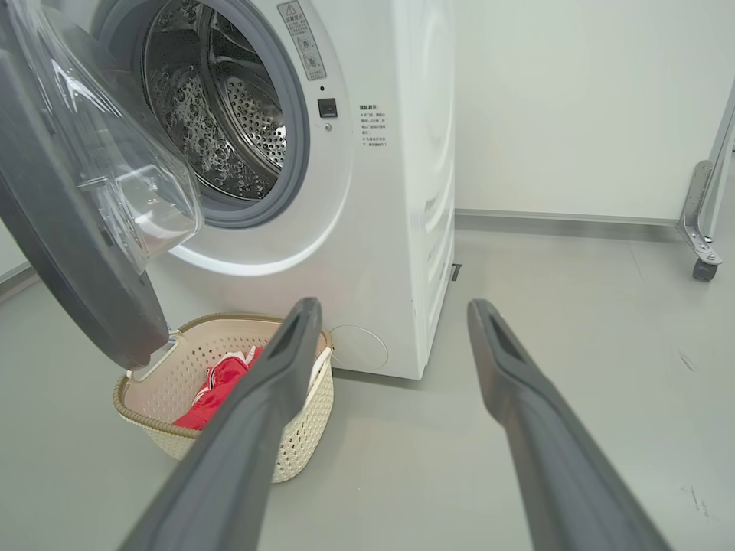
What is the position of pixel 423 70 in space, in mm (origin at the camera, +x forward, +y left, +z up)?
(499, -72, 263)

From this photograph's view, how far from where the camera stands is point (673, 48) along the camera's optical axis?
790mm

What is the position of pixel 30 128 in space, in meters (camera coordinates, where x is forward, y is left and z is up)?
(0.247, 0.218, 0.095)

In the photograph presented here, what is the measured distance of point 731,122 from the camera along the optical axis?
2.646ft

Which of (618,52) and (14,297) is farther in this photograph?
(14,297)

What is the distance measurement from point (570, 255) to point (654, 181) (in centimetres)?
26.3

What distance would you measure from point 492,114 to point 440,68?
44.9 centimetres

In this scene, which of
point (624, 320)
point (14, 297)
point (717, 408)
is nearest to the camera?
point (717, 408)

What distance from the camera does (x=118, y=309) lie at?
1.000ft

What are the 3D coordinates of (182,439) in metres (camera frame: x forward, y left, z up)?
(0.488, 0.247, -0.219)

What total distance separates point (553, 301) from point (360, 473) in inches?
23.01

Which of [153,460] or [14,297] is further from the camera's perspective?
[14,297]

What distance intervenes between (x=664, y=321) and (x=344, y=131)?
74.7cm

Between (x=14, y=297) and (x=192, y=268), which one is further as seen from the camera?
(x=14, y=297)

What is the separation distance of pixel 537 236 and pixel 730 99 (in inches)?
20.25

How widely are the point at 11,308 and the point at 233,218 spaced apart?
1032 mm

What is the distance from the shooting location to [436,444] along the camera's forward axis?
569 millimetres

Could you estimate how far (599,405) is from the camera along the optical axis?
0.591 metres

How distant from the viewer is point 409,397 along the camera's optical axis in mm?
657

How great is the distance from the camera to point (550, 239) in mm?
1095

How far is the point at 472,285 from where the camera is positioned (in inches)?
37.15

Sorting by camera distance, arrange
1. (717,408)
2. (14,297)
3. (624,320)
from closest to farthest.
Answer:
(717,408)
(624,320)
(14,297)

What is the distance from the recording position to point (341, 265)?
56.8 centimetres
